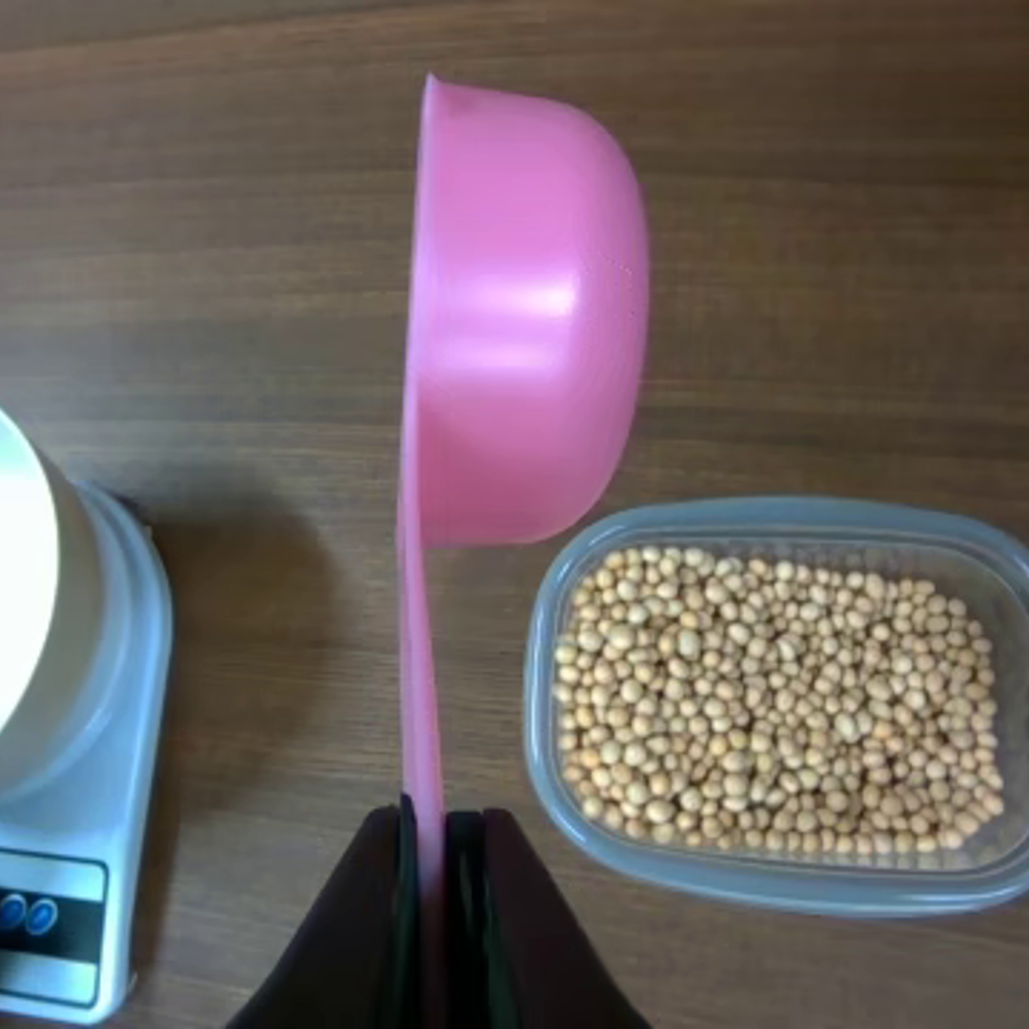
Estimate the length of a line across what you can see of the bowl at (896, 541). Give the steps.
True span ~ 12.1 cm
Edges: (807, 498), (807, 910)
Span in the image = 910 - 498 = 412 px
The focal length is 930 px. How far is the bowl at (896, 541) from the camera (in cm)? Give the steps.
Distance from the camera = focal length * true span / span in the image = 930 * 12.1 / 412 = 27.3 cm
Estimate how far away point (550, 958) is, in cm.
6.3
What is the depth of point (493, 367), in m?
0.117
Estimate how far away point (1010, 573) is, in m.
0.275
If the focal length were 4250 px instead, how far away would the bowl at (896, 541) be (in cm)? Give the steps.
Distance from the camera = focal length * true span / span in the image = 4250 * 12.1 / 412 = 124.8 cm
